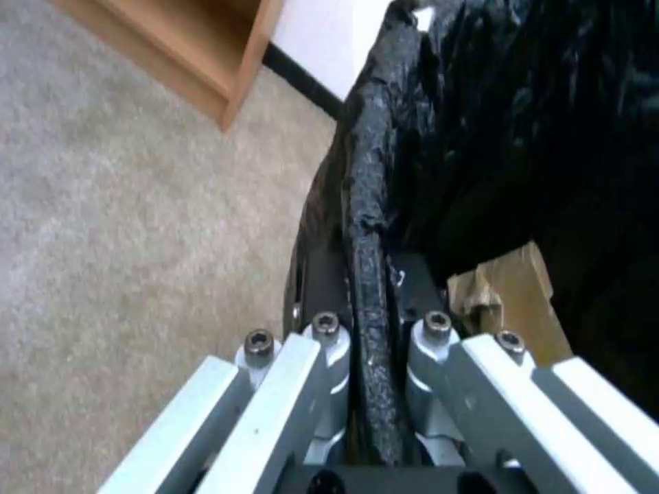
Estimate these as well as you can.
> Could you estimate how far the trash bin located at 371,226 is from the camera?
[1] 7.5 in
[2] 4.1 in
2
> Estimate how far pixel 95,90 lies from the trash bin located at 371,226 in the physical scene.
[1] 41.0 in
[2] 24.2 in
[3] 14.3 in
2
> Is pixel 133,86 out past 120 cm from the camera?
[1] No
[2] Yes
1
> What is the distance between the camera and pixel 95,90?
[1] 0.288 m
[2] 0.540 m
2
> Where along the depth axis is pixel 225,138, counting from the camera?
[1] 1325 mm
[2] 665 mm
2
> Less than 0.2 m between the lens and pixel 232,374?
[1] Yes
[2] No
1
